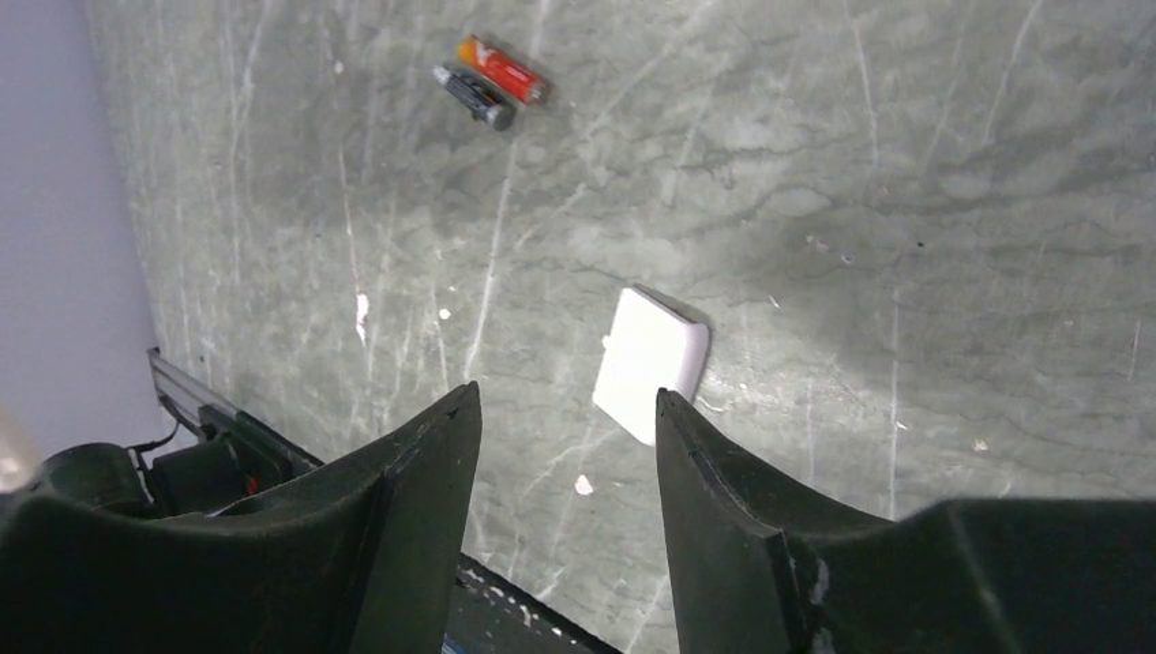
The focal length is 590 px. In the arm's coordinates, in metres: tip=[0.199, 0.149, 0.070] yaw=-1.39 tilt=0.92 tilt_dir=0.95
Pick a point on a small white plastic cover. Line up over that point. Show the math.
Small white plastic cover: pixel (656, 344)
Where the gripper would land: (689, 349)
Error right in the image ~ -0.013 m
Error up in the image ~ -0.001 m
Image right, in the arm's axes = (cos(yaw), sin(yaw)) = (cos(-1.39), sin(-1.39)) = (0.180, -0.984)
Image up, in the arm's axes = (-sin(yaw), cos(yaw)) = (0.984, 0.180)
Move = error right * image right + error up * image up = -0.013 * (0.180, -0.984) + (-0.001) * (0.984, 0.180) = (-0.003, 0.013) m
New position = tip + move = (0.199, 0.149) + (-0.003, 0.013) = (0.196, 0.162) m
Length of the move = sqrt((-0.003)**2 + 0.013**2) = 0.013 m
Already lined up (within 0.02 m)? 0.013 < 0.02, so yes
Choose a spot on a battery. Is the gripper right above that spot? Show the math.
Battery: pixel (479, 55)
Where the gripper would land: (689, 349)
Error right in the image ~ -0.093 m
Error up in the image ~ 0.097 m
Image right, in the arm's axes = (cos(yaw), sin(yaw)) = (cos(-1.39), sin(-1.39)) = (0.180, -0.984)
Image up, in the arm's axes = (-sin(yaw), cos(yaw)) = (0.984, 0.180)
Move = error right * image right + error up * image up = -0.093 * (0.180, -0.984) + 0.097 * (0.984, 0.180) = (0.079, 0.109) m
New position = tip + move = (0.199, 0.149) + (0.079, 0.109) = (0.278, 0.258) m
Length of the move = sqrt(0.079**2 + 0.109**2) = 0.135 m
Lined up (within 0.02 m)? 0.135 >= 0.02, so no
